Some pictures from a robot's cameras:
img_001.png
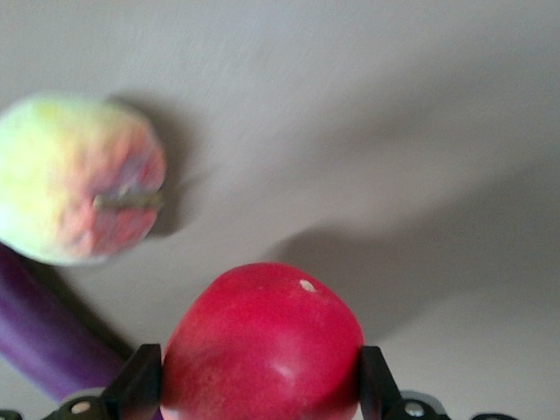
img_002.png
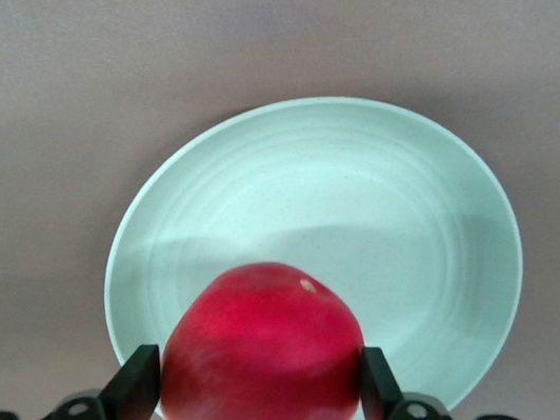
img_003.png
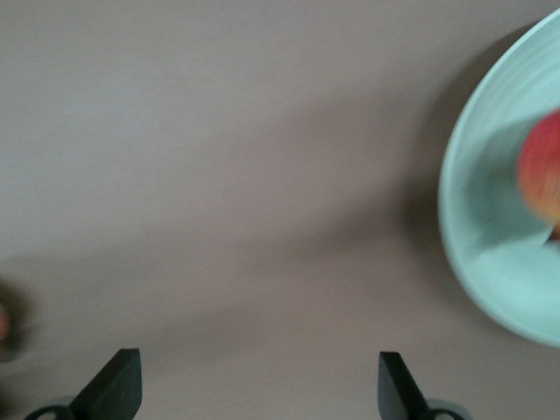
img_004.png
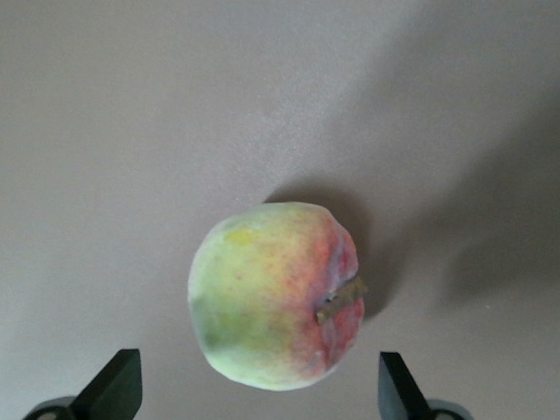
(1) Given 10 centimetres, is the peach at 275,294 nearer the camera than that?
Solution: no
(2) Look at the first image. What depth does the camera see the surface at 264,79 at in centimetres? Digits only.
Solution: 20.4
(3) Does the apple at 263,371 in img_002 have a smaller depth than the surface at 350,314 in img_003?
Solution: yes
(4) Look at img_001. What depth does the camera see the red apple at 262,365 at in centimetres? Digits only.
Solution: 13.0
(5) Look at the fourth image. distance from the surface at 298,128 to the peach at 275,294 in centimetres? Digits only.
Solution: 8.5
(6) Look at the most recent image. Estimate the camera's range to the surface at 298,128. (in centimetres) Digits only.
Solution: 19.5
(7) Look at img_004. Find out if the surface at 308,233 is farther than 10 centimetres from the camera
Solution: yes
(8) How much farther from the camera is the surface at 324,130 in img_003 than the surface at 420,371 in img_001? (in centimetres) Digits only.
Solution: 3.7
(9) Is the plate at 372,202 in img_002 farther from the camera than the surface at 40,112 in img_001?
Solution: yes
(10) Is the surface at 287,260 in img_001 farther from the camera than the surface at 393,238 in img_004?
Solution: yes
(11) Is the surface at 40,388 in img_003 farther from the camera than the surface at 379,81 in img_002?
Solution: yes
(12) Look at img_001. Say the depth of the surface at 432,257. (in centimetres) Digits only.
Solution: 21.4
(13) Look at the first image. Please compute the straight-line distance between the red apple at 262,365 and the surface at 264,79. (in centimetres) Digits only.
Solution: 13.6
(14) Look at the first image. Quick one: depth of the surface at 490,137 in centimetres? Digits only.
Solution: 19.4
